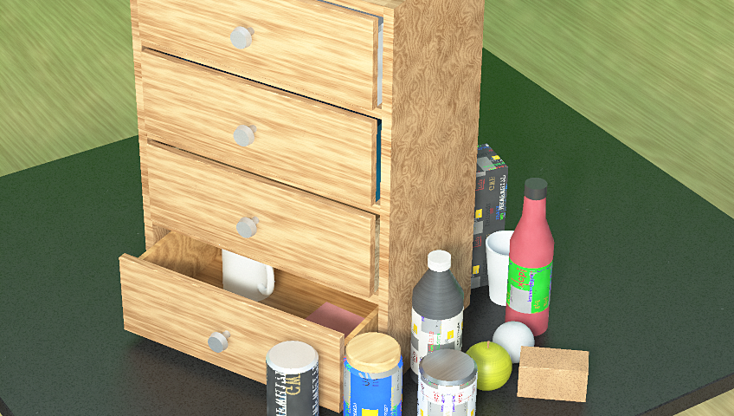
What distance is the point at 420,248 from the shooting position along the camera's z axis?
2456 millimetres

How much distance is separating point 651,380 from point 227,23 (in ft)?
2.44

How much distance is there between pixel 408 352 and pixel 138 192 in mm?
597

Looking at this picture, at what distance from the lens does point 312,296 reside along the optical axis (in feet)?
8.69

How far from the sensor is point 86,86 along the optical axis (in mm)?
4513

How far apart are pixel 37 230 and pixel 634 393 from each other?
0.93 meters

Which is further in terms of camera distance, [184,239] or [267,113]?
[184,239]

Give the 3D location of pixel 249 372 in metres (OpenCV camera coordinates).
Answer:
(-0.155, 0.216, 2.489)

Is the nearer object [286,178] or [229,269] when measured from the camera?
[286,178]

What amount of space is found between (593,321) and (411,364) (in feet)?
0.94

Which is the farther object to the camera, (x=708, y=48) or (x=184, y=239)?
(x=708, y=48)

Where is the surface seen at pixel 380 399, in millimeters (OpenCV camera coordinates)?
(17, 238, 2354)

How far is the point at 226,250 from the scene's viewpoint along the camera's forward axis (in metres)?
2.53

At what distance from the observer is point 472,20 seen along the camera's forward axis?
239.0 centimetres

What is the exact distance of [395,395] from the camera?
7.768 feet

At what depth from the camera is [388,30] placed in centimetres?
220.7

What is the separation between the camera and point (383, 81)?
7.375 feet
